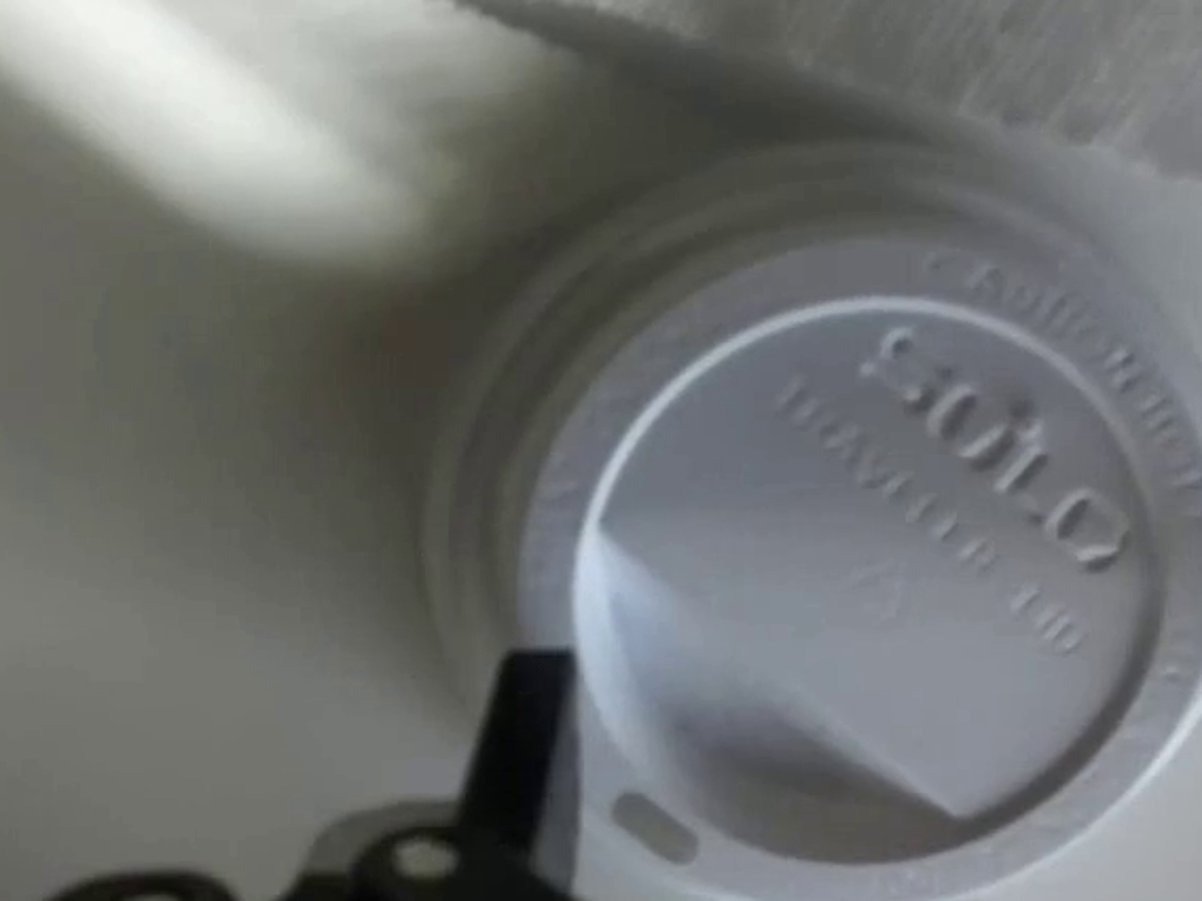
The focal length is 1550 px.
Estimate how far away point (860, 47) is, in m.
0.160
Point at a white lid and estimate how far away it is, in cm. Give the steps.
Position in the image: (841, 468)
Edge pixels: (586, 239), (1095, 818)
Span in the image = sqrt((1095 - 586)^2 + (818 - 239)^2) = 771 px
Actual span ≈ 8.3 cm
Depth = focal length * actual span / span in the image = 1550 * 8.3 / 771 = 16.7 cm
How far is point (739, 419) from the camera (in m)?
0.156
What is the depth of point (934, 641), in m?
0.164
